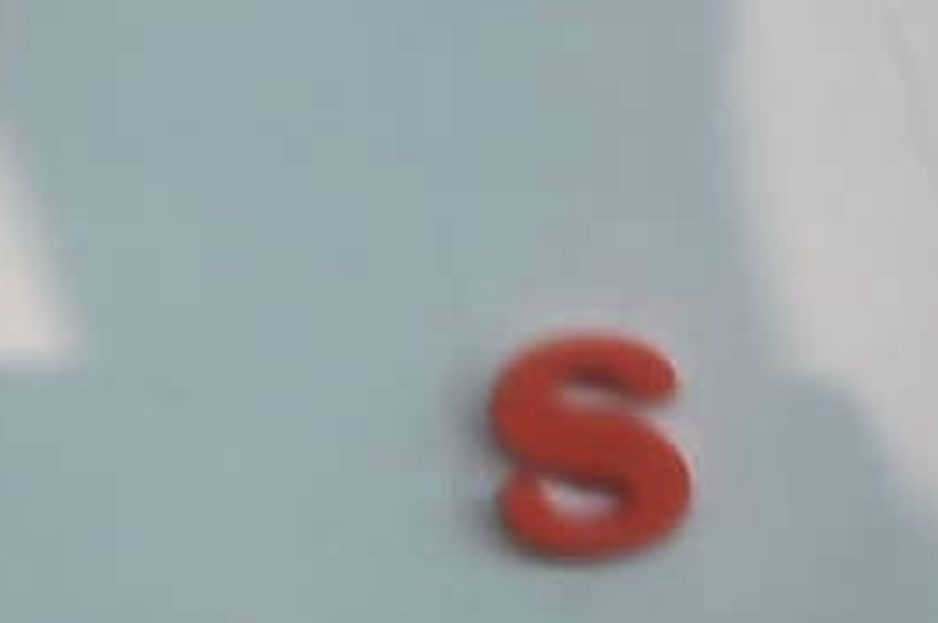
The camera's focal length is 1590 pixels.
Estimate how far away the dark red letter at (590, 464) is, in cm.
16.6
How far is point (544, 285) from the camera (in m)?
0.163
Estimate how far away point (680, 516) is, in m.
0.164
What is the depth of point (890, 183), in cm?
15.9
